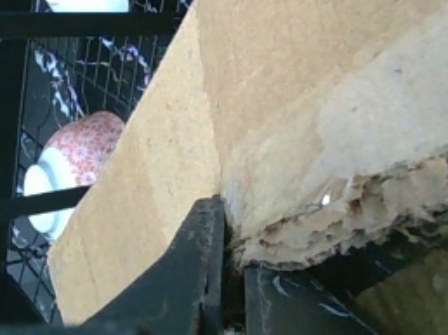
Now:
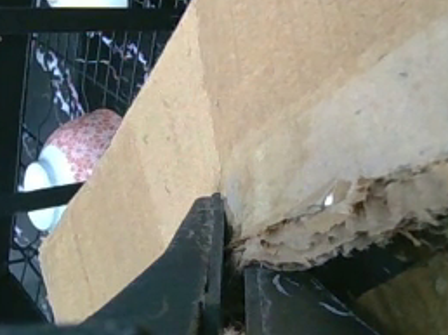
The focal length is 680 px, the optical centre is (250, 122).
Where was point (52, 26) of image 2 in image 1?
[55, 31]
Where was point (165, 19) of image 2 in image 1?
[167, 22]
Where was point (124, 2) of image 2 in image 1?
[125, 6]
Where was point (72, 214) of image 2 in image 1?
[79, 218]
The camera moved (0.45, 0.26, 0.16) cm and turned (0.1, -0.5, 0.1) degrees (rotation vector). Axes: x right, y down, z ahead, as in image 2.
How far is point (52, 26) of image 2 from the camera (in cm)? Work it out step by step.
Match in image 1: (55, 31)
Lens distortion: small
Without the rotation = (55, 31) rotated by (-0.1, 0.5, -0.1) degrees = (61, 33)
Parallax in x = 61 - 52 = 9 px, too small to triangulate
Depth by eye ~ 31.4 cm
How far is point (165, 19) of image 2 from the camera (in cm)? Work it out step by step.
Match in image 1: (167, 22)
Lens distortion: small
Without the rotation = (167, 22) rotated by (-0.1, 0.5, -0.1) degrees = (173, 23)
Parallax in x = 173 - 165 = 8 px, too small to triangulate
Depth by eye ~ 35.5 cm
